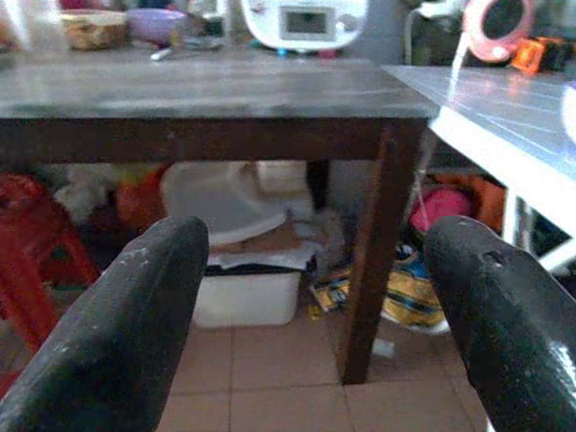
Input: For this image, determine the depth of the dark wooden table at (207,95).
Output: 529mm
Input: I want to know how far the white kitchen appliance at (306,19) is from the camera.
Output: 806mm
Input: camera to the surface at (388,237) longer than camera to the purple bowl at (154,21)? True or false?
Output: false
